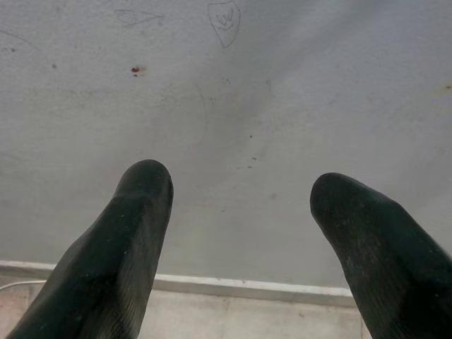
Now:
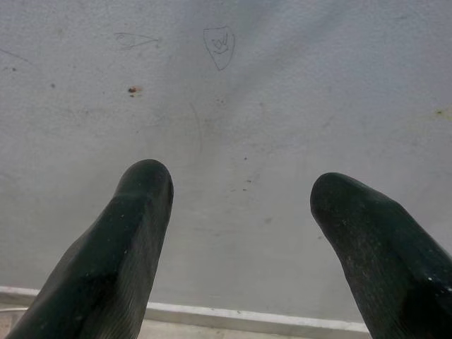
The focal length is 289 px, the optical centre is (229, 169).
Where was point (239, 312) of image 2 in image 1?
[244, 282]
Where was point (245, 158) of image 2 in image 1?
[250, 136]
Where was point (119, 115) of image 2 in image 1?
[122, 95]
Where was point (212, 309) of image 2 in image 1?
[219, 279]
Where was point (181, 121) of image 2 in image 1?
[185, 100]
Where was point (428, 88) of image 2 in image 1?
[438, 62]
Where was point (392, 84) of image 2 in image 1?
[401, 59]
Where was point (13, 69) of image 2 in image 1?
[12, 50]
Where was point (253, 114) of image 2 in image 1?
[258, 92]
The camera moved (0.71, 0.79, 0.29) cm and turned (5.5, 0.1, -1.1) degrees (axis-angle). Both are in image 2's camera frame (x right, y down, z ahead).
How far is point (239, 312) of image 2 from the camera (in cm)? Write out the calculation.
In image 1: (244, 282)
Lens distortion: small
With the camera's turn undone = (244, 282) rotated by (-5.5, -0.1, 1.1) degrees = (242, 316)
Shift in y = 316 - 312 = 4 px, too small to triangulate
Estimated depth: about 70.2 cm
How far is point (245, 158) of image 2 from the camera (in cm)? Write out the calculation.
In image 1: (250, 136)
Lens distortion: small
With the camera's turn undone = (250, 136) rotated by (-5.5, -0.1, 1.1) degrees = (250, 164)
Shift in y = 164 - 158 = 6 px, too small to triangulate
Estimated depth: about 38.2 cm
